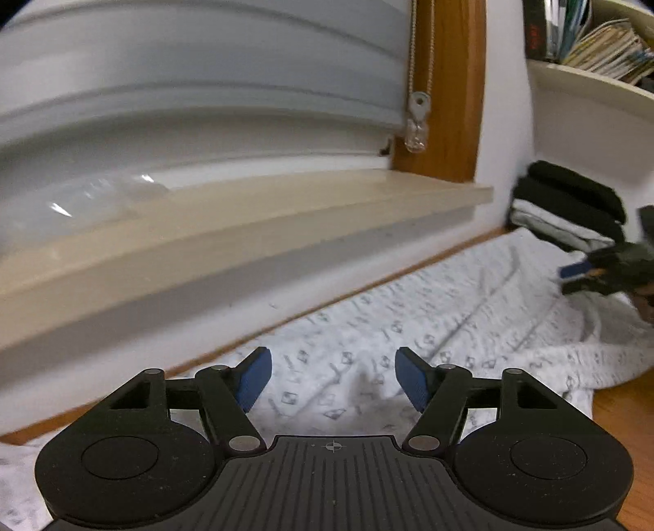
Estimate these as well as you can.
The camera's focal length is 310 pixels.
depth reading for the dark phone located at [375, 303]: Not in frame.
